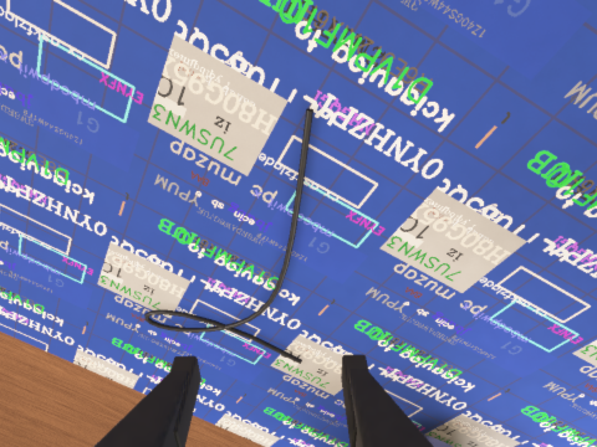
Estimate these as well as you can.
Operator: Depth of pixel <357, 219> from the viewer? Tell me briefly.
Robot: The depth at pixel <357, 219> is 9 inches.
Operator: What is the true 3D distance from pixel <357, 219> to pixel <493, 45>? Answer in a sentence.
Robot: The actual distance between pixel <357, 219> and pixel <493, 45> is close to 4 inches.
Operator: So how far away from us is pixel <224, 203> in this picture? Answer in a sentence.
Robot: The estimated depth of pixel <224, 203> from the camera is 10 inches.
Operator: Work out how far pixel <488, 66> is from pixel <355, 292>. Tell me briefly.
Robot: Going straight from pixel <488, 66> to pixel <355, 292> covers 6 inches.
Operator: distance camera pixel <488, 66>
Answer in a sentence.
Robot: As far as I can tell, pixel <488, 66> is 7 inches from the camera.
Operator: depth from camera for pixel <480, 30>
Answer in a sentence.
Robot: In this image, the depth of pixel <480, 30> is roughly 7 inches.
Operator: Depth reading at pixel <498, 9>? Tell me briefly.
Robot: The depth at pixel <498, 9> is 7 inches.
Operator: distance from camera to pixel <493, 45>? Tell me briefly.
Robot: The camera sees pixel <493, 45> at a depth of 7 inches.
